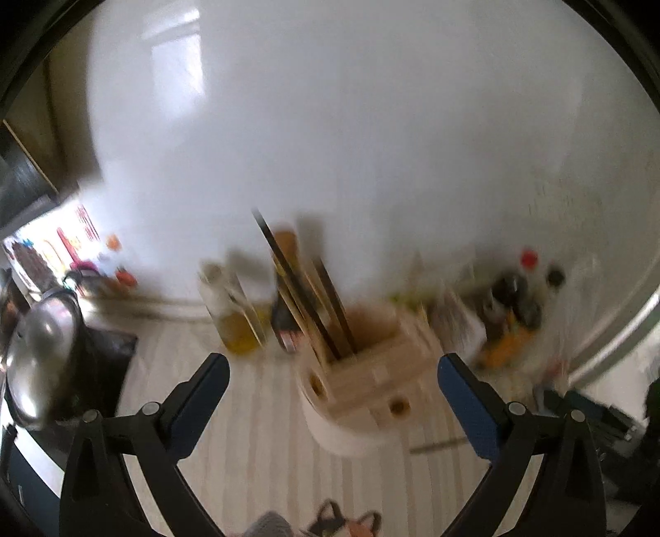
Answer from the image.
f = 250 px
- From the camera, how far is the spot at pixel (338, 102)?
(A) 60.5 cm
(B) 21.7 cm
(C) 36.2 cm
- B
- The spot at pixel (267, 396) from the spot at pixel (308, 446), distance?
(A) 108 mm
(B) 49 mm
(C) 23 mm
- A
